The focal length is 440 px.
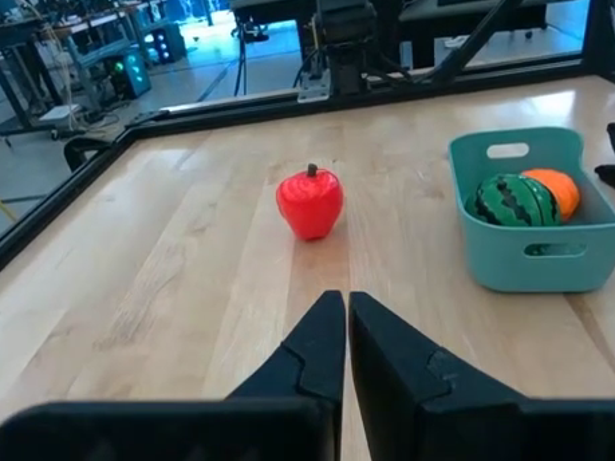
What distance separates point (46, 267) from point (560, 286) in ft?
1.471

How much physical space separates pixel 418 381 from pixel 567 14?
1026 mm

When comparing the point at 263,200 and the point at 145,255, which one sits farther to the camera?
the point at 263,200

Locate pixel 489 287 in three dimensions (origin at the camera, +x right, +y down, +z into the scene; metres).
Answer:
(0.123, 0.039, 0.292)

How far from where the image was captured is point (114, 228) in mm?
473

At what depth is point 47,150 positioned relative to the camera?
143.88 inches

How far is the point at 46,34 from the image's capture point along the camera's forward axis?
3.539 m

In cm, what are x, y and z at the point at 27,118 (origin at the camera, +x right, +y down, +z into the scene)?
(-246.8, -98.5, 381.6)

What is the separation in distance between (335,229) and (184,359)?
0.174 metres

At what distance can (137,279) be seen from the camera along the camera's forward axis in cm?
38.3

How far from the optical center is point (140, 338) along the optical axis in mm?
316

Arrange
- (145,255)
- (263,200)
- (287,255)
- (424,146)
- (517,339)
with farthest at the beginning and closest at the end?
(424,146)
(263,200)
(145,255)
(287,255)
(517,339)

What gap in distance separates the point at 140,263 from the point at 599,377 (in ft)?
1.186

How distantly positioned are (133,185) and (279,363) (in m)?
0.553

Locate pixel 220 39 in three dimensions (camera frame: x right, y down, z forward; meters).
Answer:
(-1.062, -2.326, 5.319)

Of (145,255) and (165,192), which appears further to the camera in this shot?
(165,192)

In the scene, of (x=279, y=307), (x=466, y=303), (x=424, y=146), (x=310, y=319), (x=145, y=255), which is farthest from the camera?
(x=424, y=146)

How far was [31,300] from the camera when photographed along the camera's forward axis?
38.4cm

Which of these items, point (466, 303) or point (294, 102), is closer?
point (466, 303)

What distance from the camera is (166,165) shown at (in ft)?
2.002

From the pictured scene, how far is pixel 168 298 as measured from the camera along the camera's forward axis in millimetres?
352

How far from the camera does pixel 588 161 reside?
0.415 meters

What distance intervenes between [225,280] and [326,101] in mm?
412
